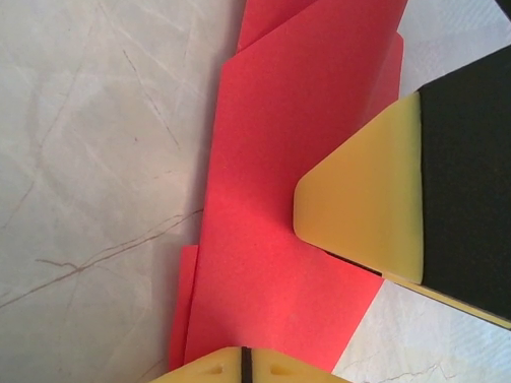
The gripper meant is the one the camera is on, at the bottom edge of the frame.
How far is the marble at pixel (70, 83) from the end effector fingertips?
2.8 inches.
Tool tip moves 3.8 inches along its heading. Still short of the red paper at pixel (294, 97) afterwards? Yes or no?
No.
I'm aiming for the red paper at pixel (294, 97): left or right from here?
Right.
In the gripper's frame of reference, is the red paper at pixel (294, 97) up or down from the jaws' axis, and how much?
Up by 2.1 inches.
